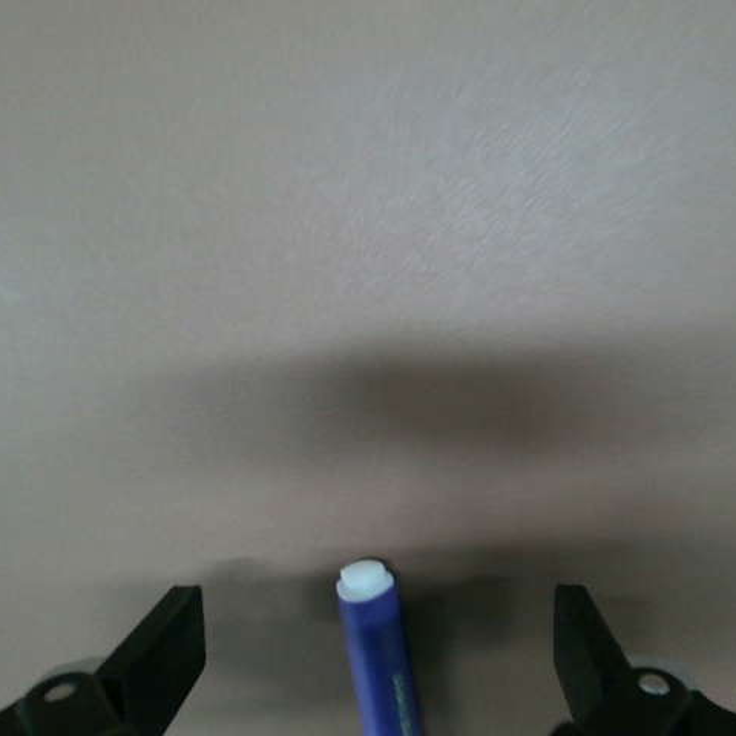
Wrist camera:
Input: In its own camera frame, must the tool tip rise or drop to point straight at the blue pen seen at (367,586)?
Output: Up
